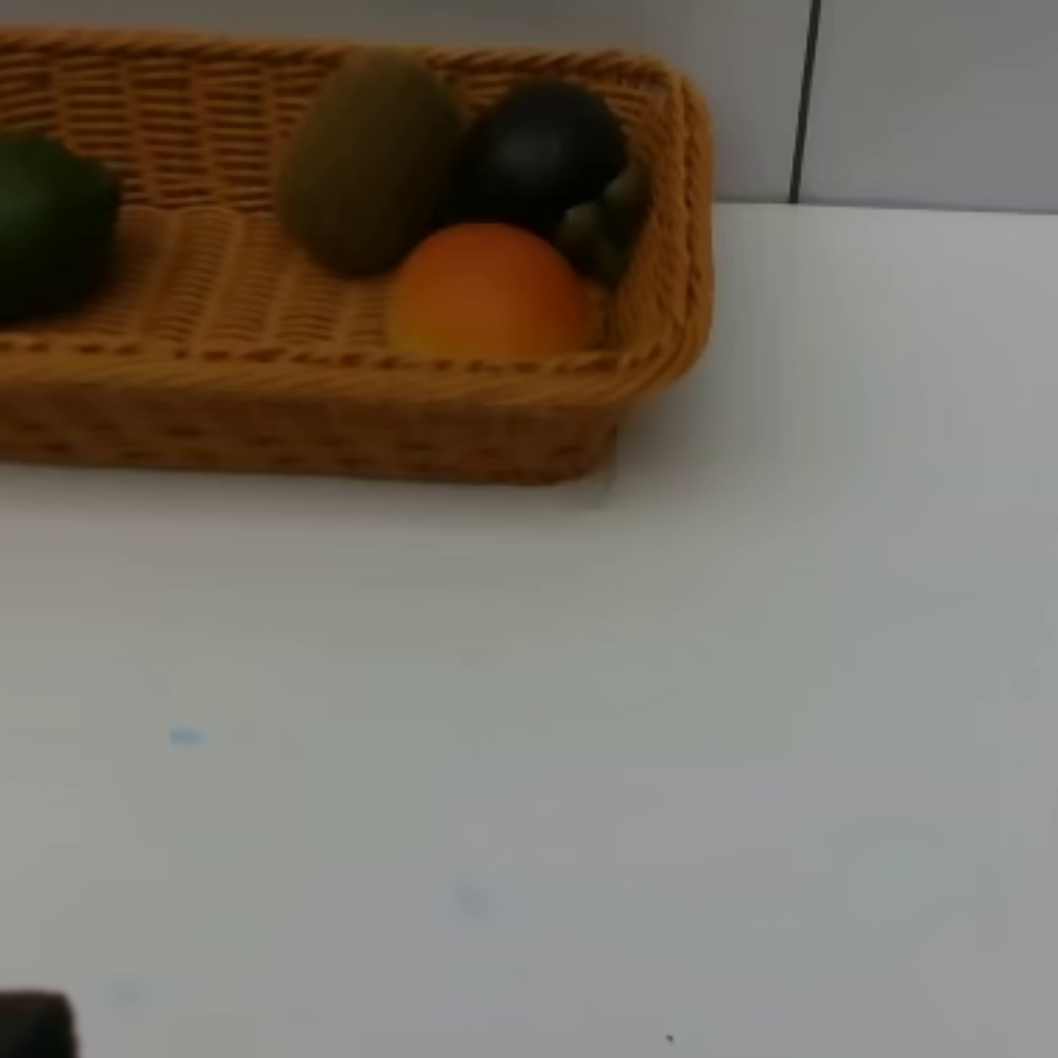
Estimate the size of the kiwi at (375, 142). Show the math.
True span ≈ 8.9 cm
Opposite edges: (334, 268), (406, 51)
Span in the image = √((406 − 334)² + (268 − 51)²) = 229 px
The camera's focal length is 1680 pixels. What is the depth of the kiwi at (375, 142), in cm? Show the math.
Distance = focal length × true span / span in the image = 1680 × 8.9 / 229 = 65.3 cm
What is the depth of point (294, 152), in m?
0.664
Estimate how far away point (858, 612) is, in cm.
56.7
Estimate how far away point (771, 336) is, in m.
0.673
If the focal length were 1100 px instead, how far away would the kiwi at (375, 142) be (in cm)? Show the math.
Distance = focal length × true span / span in the image = 1100 × 8.9 / 229 = 42.8 cm
